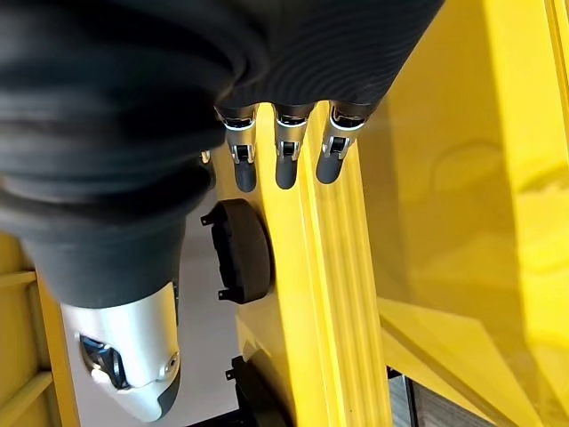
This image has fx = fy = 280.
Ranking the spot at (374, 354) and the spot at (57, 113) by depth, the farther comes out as the spot at (374, 354).
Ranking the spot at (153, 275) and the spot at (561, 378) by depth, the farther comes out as the spot at (561, 378).
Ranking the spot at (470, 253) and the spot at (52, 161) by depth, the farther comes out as the spot at (470, 253).
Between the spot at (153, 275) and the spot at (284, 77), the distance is 59 mm.
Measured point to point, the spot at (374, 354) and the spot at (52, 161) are 165 mm apart.
